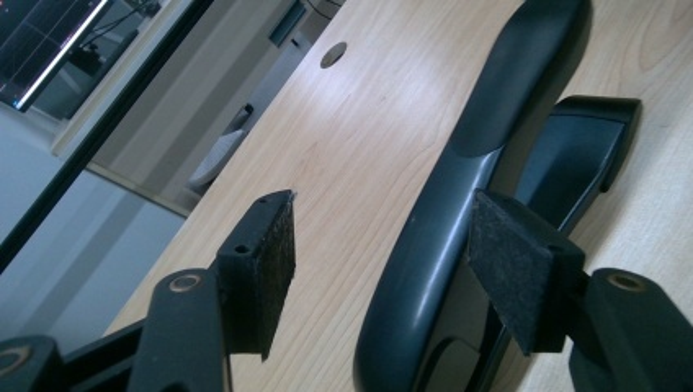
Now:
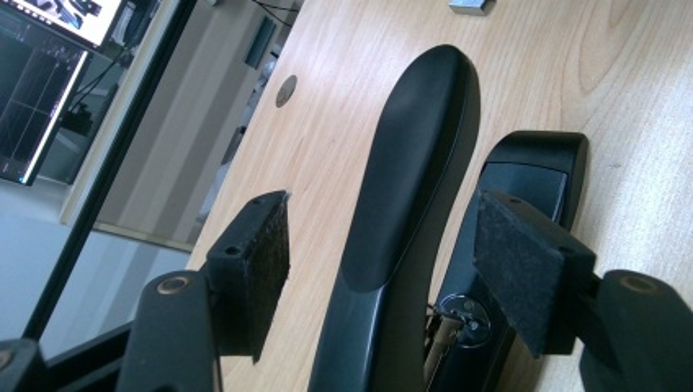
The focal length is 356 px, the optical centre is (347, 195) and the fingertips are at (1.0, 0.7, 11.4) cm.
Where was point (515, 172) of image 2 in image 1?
[576, 122]
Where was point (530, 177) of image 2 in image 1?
[589, 126]
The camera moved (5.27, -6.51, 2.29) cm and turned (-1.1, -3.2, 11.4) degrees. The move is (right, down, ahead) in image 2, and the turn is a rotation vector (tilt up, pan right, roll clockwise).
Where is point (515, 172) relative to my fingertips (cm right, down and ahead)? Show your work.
Match in image 1: (576, 122)
Lens distortion: small
Corrected for the turn = (576, 122) rotated by (1.1, 3.2, -11.4) degrees = (586, 64)
Parallax in y = 64 - 172 = -108 px
Pixels from centre = 64 - 195 = -131 px
Depth = (focal length · move down - pixels from centre · move ahead) / parallax = (356 · (-6.51) - (-131) · 2.29) / (-108) = (-2317.56 - (-299.99)) / (-108) = -2017.57 / (-108) = 18.7 cm
Right of the camera = (x - centre x) · depth / focal length = (515 - 347) · 18.7 / 356 = 8.8 cm
Down from the camera = (y - centre y) · depth / focal length = (172 - 195) · 18.7 / 356 = -1.2 cm
Offset = (right, down, depth) - fingertips = (8.8, -1.2, 18.7) - (1.0, 0.7, 11.4) = (7.8, -1.9, 7.3) cm
Between the fingers? no
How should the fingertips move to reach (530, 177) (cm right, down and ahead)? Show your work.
Match in image 1: (589, 126)
Lens distortion: small
Corrected for the turn = (589, 126) rotated by (1.1, 3.2, -11.4) degrees = (600, 65)
Parallax in y = 65 - 177 = -112 px
Pixels from centre = 65 - 195 = -130 px
Depth = (focal length · move down - pixels from centre · move ahead) / parallax = (356 · (-6.51) - (-130) · 2.29) / (-112) = (-2317.56 - (-297.7)) / (-112) = -2019.86 / (-112) = 18.0 cm
Right of the camera = (x - centre x) · depth / focal length = (530 - 347) · 18.0 / 356 = 9.3 cm
Down from the camera = (y - centre y) · depth / focal length = (177 - 195) · 18.0 / 356 = -0.9 cm
Offset = (right, down, depth) - fingertips = (9.3, -0.9, 18.0) - (1.0, 0.7, 11.4) = (8.3, -1.6, 6.6) cm
Between the fingers? no
